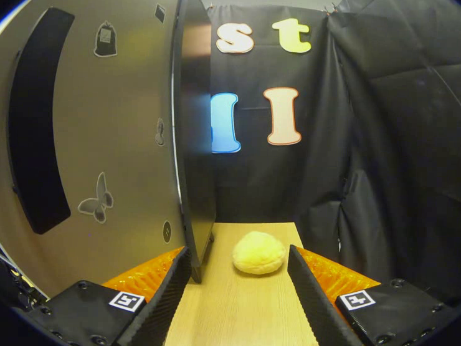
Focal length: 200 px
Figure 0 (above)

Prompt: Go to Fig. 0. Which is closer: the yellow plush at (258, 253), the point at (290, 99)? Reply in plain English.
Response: The nearer one is the yellow plush at (258, 253).

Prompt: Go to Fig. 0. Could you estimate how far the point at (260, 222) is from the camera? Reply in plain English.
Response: Its depth is about 97.2 centimetres.

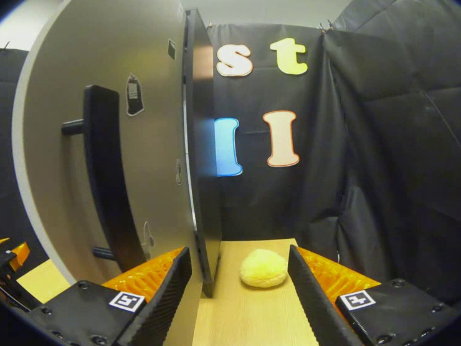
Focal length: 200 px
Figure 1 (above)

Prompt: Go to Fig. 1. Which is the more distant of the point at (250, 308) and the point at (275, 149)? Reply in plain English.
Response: I think the point at (275, 149).

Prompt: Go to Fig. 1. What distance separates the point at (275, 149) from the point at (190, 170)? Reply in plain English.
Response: Best guess: 62.3 centimetres.

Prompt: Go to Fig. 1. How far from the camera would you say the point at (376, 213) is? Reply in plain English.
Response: Looks like 64.6 centimetres.

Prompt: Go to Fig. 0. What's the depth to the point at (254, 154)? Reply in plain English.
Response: Its depth is about 89.3 centimetres.

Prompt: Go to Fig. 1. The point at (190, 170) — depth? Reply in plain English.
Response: Approximately 38.8 centimetres.

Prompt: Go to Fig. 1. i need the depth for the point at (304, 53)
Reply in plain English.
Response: That's 83.1 centimetres.

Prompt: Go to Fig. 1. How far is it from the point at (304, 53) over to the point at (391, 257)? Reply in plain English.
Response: Straight line: 118.3 centimetres.

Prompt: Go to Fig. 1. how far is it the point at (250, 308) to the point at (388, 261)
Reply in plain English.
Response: They're about 59.1 centimetres apart.

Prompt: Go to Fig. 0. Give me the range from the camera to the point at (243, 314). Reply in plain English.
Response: Close to 33.0 centimetres.

